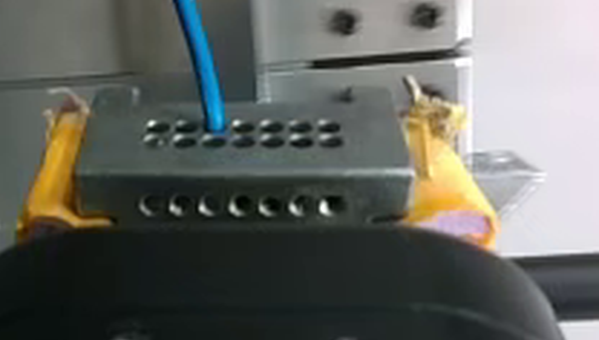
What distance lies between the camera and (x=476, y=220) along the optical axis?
0.410 ft

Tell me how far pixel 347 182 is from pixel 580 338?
31.1 centimetres

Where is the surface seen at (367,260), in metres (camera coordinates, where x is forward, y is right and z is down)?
(0.091, 0.007, 0.009)

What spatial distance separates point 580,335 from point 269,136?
0.31 metres

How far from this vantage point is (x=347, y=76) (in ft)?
1.10

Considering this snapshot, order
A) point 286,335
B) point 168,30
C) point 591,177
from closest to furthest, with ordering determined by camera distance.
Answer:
point 286,335 → point 168,30 → point 591,177

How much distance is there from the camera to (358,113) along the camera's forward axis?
0.13 metres

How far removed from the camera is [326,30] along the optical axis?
33.2cm

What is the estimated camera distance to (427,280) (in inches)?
3.46

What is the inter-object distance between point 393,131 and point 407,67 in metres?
0.21

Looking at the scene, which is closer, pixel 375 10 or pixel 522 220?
pixel 375 10

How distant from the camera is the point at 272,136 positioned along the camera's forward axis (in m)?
0.13

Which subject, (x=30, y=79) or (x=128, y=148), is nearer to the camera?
(x=128, y=148)

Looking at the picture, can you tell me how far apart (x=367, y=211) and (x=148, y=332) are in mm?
50

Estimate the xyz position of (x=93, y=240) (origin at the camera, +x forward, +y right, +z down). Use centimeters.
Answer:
(9.2, -2.2, 0.8)

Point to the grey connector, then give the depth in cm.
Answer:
(237, 159), 12.1 cm

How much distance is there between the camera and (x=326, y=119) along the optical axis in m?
0.13

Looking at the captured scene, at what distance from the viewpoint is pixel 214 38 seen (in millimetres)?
327
